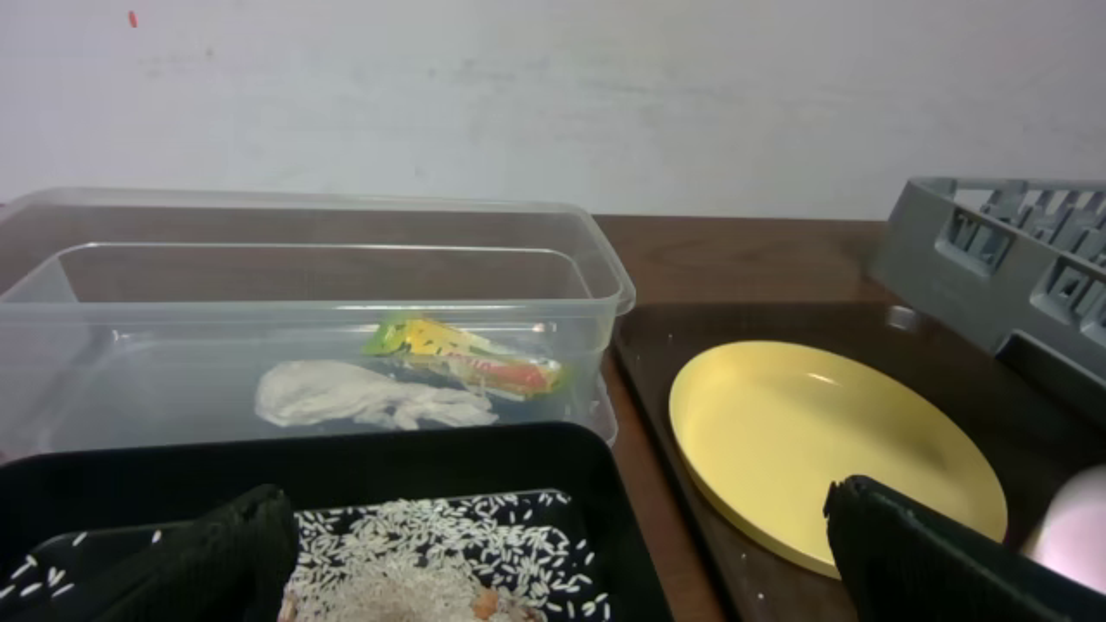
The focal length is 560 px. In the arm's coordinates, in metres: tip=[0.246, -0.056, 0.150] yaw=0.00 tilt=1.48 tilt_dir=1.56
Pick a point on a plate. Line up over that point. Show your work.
Plate: at (830, 439)
Going straight down, the gripper lands: below the picture
Gap right in the picture ≈ 0.192 m
Gap up in the picture ≈ 0.193 m
Picture right, in the arm's axes = (cos(yaw), sin(yaw)) = (cos(0.00), sin(0.00)) = (1.000, 0.000)
Picture up, in the arm's axes = (-sin(yaw), cos(yaw)) = (0.000, 1.000)
Move = gap right * picture right + gap up * picture up = 0.192 * (1.000, 0.000) + 0.193 * (0.000, 1.000) = (0.192, 0.193) m
Target = tip + move = (0.246, -0.056) + (0.192, 0.193) = (0.438, 0.137) m
Distance to move = sqrt(0.192^2 + 0.193^2) = 0.272 m
Lined up before moving (within 0.02 m)? 0.272 >= 0.02, so no
